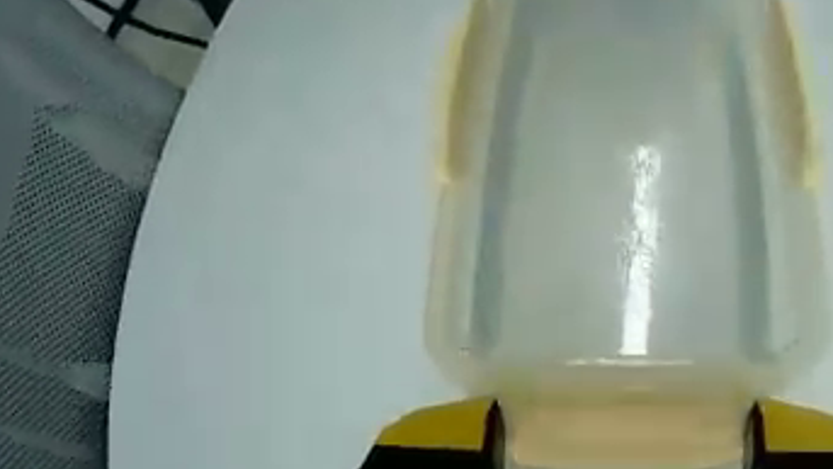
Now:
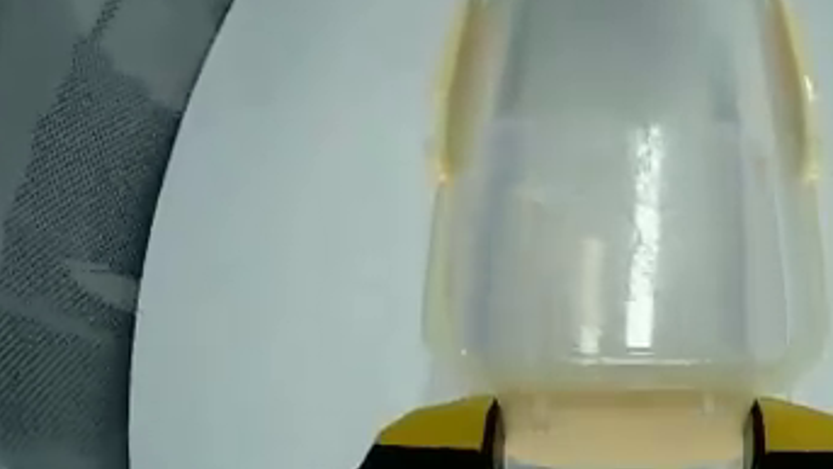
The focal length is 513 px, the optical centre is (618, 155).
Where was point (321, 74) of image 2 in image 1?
[259, 274]
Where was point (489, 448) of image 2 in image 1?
on the gripper
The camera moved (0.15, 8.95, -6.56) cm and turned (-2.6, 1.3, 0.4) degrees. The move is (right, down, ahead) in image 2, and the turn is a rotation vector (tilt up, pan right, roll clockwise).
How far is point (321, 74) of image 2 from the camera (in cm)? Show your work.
In image 1: (259, 274)
Lens distortion: too large to triangulate
Depth by eye ≈ 24.5 cm
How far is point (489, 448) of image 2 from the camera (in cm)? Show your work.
In image 1: it moves with the camera, so can't triangulate
Depth by eye ≈ 8.2 cm
